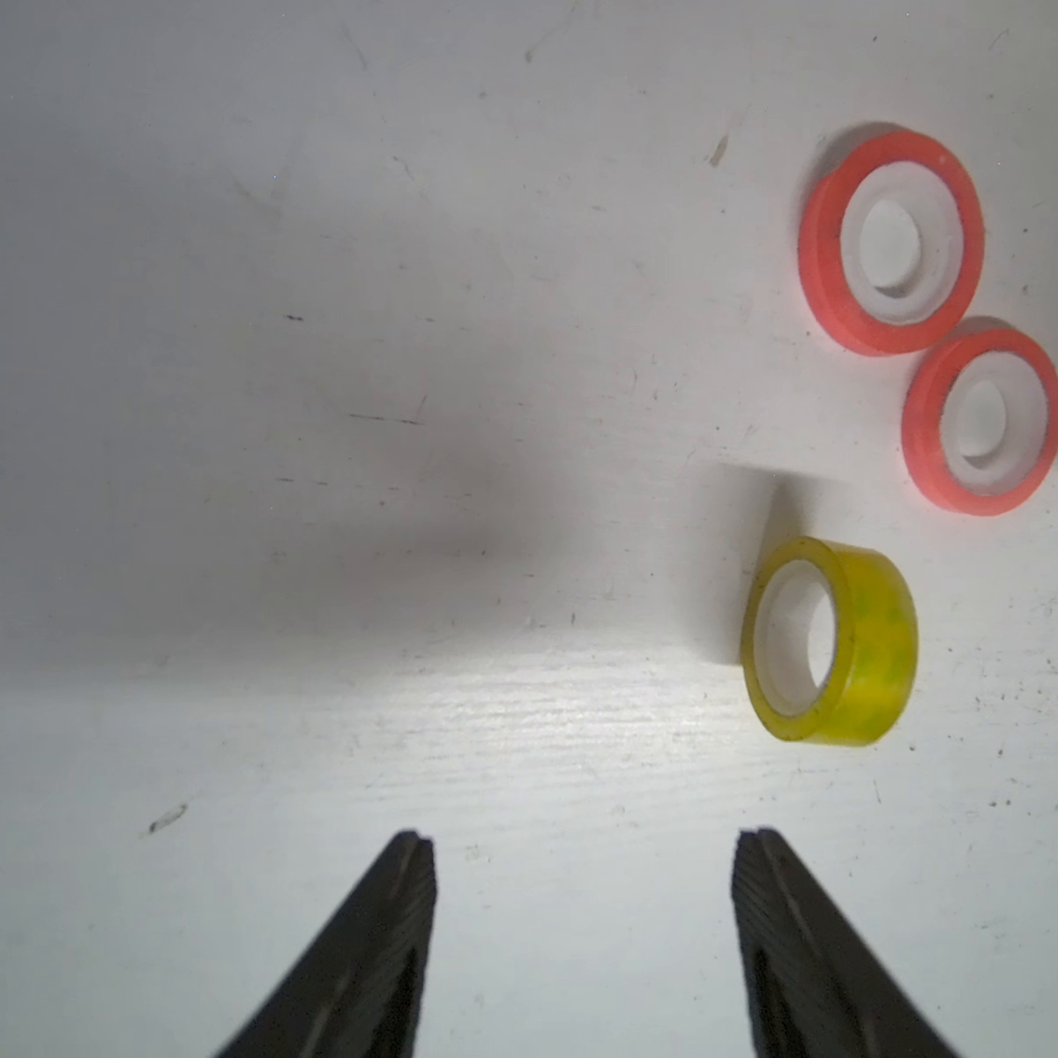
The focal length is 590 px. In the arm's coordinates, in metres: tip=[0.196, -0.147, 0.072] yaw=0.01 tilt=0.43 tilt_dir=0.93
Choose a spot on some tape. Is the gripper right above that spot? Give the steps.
Tape: pixel (890, 233)
Spot straight below the gripper: (527, 691)
Offset right in the image ≈ 0.104 m
Offset up in the image ≈ 0.115 m
Image right, in the arm's axes = (cos(yaw), sin(yaw)) = (cos(0.01), sin(0.01)) = (1.000, 0.010)
Image up, in the arm's axes = (-sin(yaw), cos(yaw)) = (-0.010, 1.000)
Move = offset right × image right + offset up × image up = 0.104 × (1.000, 0.010) + 0.115 × (-0.010, 1.000) = (0.103, 0.116) m
New position = tip + move = (0.196, -0.147) + (0.103, 0.116) = (0.299, -0.031) m
Distance to move = √(0.103² + 0.116²) = 0.155 m
Lined up (within 0.02 m)? 0.155 ≥ 0.02, so no
